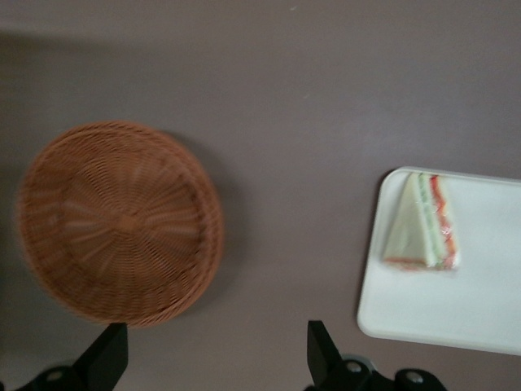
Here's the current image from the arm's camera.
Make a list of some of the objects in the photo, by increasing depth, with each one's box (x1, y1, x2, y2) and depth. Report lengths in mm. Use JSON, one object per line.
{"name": "sandwich", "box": [383, 173, 460, 270], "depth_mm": 404}
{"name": "brown wicker basket", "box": [18, 121, 224, 327], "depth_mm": 471}
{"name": "white tray", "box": [357, 168, 521, 355], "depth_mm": 486}

